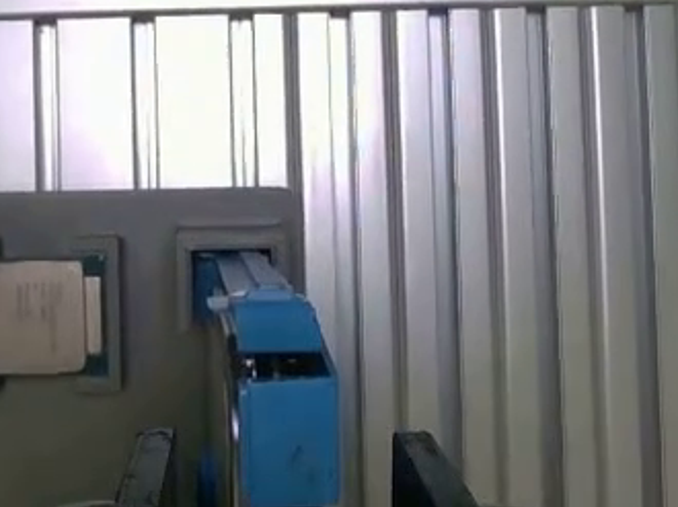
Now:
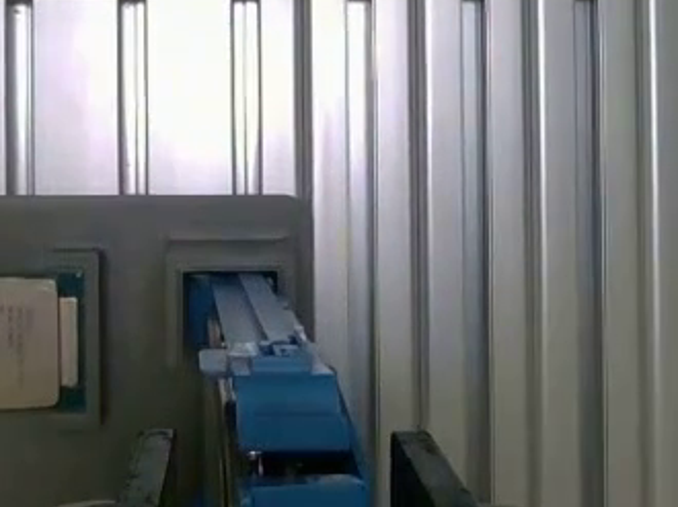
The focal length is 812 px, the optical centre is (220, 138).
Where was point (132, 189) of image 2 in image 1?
[145, 184]
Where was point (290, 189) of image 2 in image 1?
[283, 182]
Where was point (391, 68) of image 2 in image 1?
[368, 76]
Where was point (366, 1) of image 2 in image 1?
[346, 18]
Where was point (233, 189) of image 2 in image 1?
[233, 182]
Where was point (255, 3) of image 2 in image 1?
[250, 21]
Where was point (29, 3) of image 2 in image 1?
[53, 24]
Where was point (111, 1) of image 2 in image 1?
[125, 21]
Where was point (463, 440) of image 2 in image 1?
[437, 399]
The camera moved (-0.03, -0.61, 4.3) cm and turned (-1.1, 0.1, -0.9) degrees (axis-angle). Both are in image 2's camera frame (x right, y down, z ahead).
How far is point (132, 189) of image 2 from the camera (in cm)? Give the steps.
Match in image 1: (145, 184)
Lens distortion: small
Corrected for the turn = (145, 184) rotated by (1.1, -0.1, 0.9) degrees = (143, 167)
Parallax in y = 167 − 189 = -22 px
Pixels from centre = 167 − 138 = 29 px
Depth = (focal length × move down − pixels from centre × move ahead) / parallax = (812 × (-0.61) − 29 × 4.3) / (-22) = (-495.32 − 124.7) / (-22) = -620.02 / (-22) = 28.2 cm
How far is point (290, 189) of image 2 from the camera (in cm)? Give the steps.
Match in image 1: (283, 182)
Lens distortion: small
Corrected for the turn = (283, 182) rotated by (1.1, -0.1, 0.9) degrees = (281, 167)
Parallax in y = 167 − 189 = -22 px
Pixels from centre = 167 − 138 = 29 px
Depth = (focal length × move down − pixels from centre × move ahead) / parallax = (812 × (-0.61) − 29 × 4.3) / (-22) = (-495.32 − 124.7) / (-22) = -620.02 / (-22) = 28.2 cm
